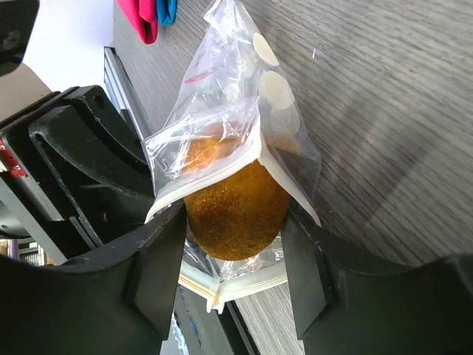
Prompt: After a 40 mm push forward along its pointing axis, is the end effector still shy of the bag located at (235, 106)?
Response: No.

Prompt: The gripper needs to line up with the bag located at (235, 106); what side-to-side move does that take? Answer in a sentence.
Response: Lining my fingers up with the bag located at (235, 106) takes a sideways move of 2 mm right.

